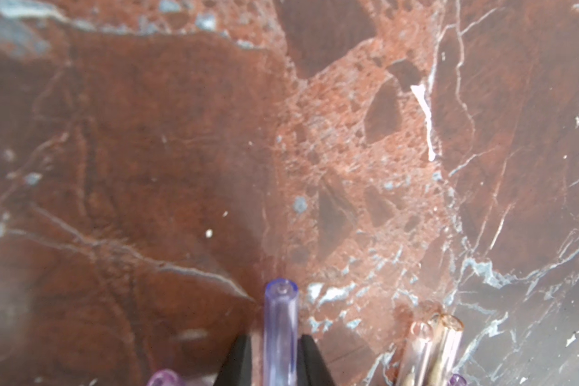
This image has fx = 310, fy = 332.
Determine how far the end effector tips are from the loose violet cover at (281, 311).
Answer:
1.3 centimetres, roughly.
